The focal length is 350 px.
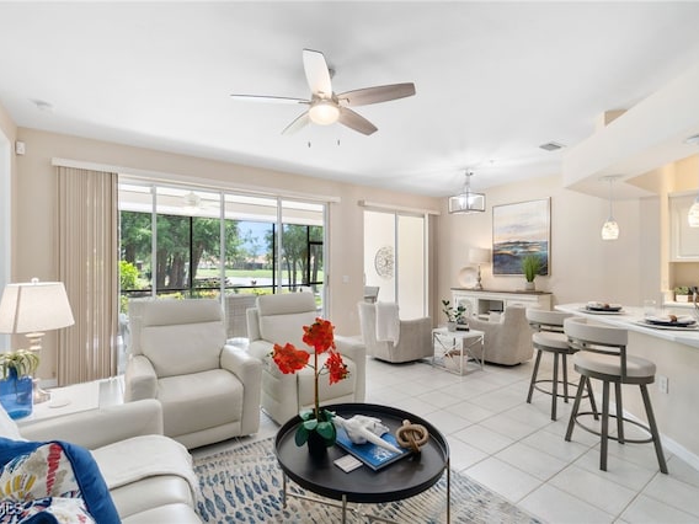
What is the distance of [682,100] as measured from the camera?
2241 millimetres

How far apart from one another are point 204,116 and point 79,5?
54.4 inches

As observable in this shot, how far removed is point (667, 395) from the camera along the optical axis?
2690 mm

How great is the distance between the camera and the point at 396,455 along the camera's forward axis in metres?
1.64

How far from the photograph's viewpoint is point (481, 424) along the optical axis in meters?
2.95

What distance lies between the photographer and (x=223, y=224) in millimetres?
4659

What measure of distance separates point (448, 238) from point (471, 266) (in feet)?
2.64

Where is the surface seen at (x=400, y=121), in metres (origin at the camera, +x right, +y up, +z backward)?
(0.48, 1.33, -3.38)

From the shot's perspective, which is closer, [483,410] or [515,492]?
[515,492]

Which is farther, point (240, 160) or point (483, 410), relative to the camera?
point (240, 160)

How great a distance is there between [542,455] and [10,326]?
3.44m

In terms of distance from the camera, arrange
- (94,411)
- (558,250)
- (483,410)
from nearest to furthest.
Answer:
(94,411), (483,410), (558,250)

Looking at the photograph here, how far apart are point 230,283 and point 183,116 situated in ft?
7.47

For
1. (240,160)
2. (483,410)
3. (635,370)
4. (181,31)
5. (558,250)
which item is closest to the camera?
(181,31)

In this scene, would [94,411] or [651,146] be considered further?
[651,146]

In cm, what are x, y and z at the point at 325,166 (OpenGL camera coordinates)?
(-34, 133, -491)

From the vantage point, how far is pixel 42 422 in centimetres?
158

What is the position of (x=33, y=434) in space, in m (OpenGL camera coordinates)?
(-1.40, -0.76, -1.50)

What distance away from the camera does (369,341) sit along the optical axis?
4.78 m

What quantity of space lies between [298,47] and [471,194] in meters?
3.59

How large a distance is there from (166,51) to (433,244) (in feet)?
19.2

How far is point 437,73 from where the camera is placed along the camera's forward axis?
2.55m

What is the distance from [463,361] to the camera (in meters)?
4.26
